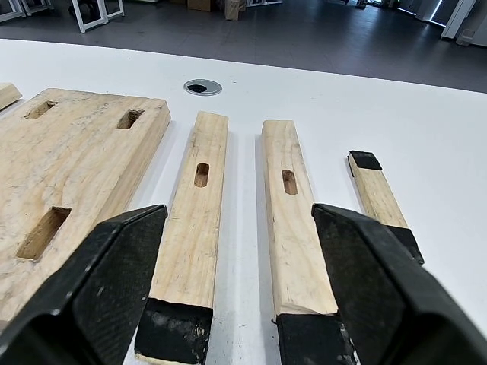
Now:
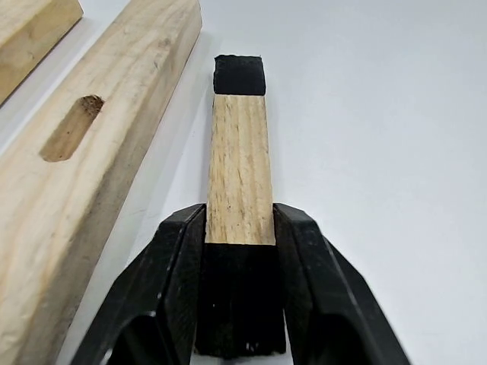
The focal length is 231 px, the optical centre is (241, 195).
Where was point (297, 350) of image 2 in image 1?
on the gripper
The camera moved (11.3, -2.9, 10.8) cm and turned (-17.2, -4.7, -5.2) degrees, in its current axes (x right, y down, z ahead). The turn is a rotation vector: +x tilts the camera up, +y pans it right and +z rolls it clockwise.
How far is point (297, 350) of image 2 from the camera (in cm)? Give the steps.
Match in image 1: it moves with the camera, so can't triangulate
Depth ≈ 6.2 cm
